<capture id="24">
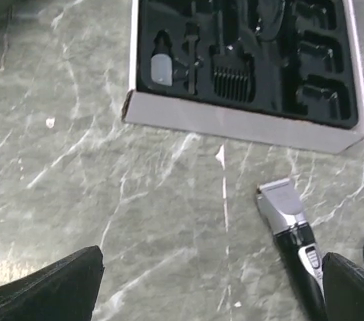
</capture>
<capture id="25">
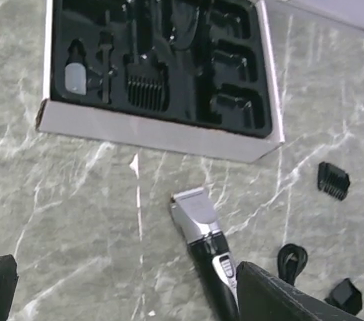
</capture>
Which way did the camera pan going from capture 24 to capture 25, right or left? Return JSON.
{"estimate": "right"}
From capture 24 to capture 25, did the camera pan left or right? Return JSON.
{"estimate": "right"}
